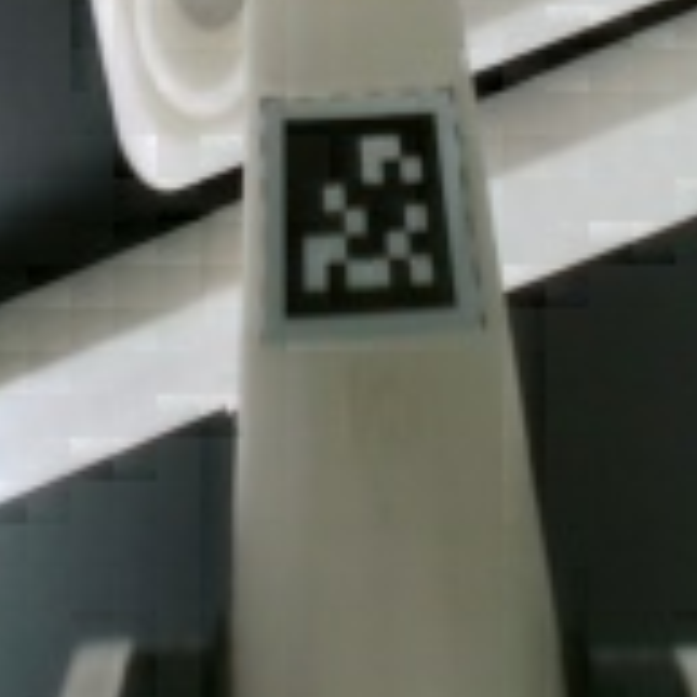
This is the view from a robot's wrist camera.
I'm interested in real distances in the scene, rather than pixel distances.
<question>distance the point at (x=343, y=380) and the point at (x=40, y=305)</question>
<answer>~19.2 centimeters</answer>
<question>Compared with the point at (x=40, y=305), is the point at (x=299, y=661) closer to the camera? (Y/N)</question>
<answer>Y</answer>
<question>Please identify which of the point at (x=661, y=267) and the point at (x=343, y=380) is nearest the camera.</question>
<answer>the point at (x=343, y=380)</answer>
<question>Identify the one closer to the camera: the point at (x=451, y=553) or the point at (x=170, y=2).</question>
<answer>the point at (x=451, y=553)</answer>
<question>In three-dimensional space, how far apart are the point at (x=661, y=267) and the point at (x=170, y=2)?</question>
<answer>~15.9 centimeters</answer>
